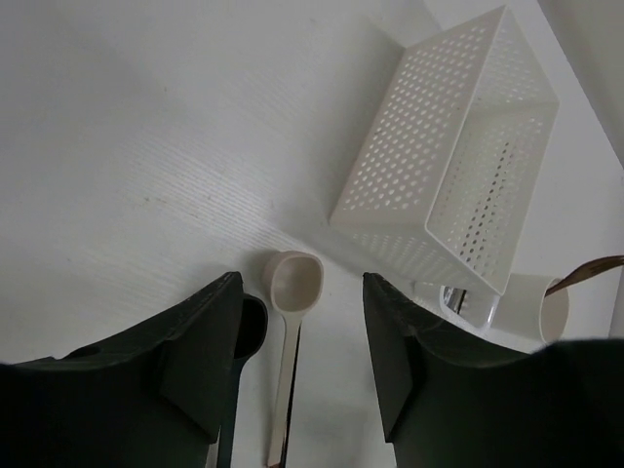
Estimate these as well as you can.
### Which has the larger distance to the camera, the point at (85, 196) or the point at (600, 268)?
The point at (600, 268).

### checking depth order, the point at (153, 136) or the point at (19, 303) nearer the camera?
The point at (19, 303).

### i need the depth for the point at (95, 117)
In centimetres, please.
21.9 cm.

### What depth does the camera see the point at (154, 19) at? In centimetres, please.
23.5 cm.

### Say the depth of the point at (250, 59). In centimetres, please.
27.4 cm.

